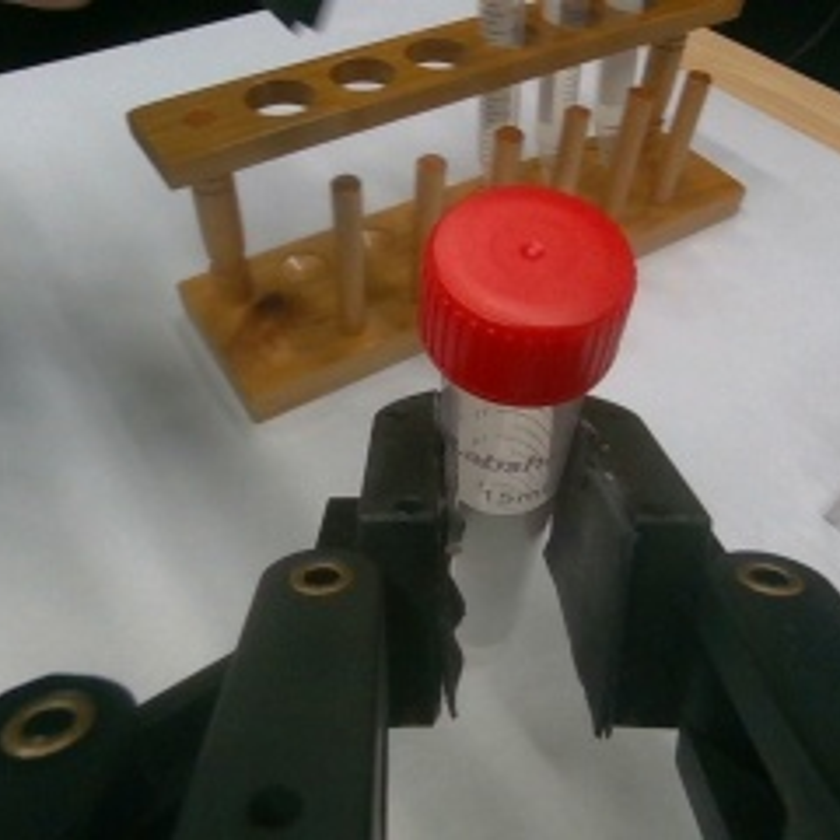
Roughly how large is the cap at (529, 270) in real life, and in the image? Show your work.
Actual size ≈ 1.9 cm
Edges: (491, 400), (554, 189)
Size in pixels = √((554 - 491)² + (400 - 189)²) = 220 px
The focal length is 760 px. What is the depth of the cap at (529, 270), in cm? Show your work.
Distance = focal length × actual size / size in pixels = 760 × 1.9 / 220 = 6.6 cm
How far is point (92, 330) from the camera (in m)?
0.292
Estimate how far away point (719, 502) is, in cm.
24.8
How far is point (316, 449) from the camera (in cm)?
25.8
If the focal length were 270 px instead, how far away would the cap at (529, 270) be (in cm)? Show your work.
Distance = focal length × actual size / size in pixels = 270 × 1.9 / 220 = 2.3 cm
